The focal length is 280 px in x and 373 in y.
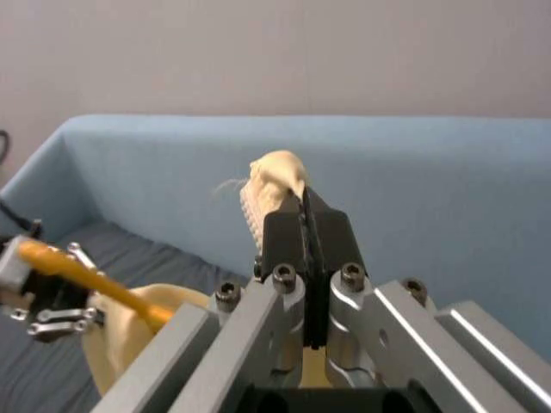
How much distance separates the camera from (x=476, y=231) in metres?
0.534

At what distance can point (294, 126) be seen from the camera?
706 millimetres

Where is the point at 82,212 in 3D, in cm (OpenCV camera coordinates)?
(-91.7, 2.0, 134.8)

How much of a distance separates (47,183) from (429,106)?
1469mm

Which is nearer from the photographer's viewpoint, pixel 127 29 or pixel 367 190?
pixel 367 190

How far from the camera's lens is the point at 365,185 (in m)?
0.627

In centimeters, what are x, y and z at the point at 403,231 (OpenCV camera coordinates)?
(28.5, 4.1, 61.4)

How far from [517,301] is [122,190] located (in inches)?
51.21

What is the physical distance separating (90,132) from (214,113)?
0.614 meters

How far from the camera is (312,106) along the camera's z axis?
727 millimetres

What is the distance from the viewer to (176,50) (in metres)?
0.867

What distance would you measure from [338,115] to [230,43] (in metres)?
0.330

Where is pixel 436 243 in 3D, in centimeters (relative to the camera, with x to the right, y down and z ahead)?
(34.0, 5.7, 58.3)

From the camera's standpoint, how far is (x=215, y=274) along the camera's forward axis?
97.7 centimetres

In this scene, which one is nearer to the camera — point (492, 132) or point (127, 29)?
point (492, 132)

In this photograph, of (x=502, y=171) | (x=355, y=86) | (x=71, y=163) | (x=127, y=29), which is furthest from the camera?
(x=71, y=163)

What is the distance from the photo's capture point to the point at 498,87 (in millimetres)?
541

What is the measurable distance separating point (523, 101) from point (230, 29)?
2.165ft

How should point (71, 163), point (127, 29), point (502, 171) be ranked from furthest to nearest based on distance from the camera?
point (71, 163), point (127, 29), point (502, 171)

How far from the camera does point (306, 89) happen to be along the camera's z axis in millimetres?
718

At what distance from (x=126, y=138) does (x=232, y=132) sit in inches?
19.08

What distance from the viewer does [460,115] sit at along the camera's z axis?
58.8 centimetres

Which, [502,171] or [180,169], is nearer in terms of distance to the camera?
[502,171]
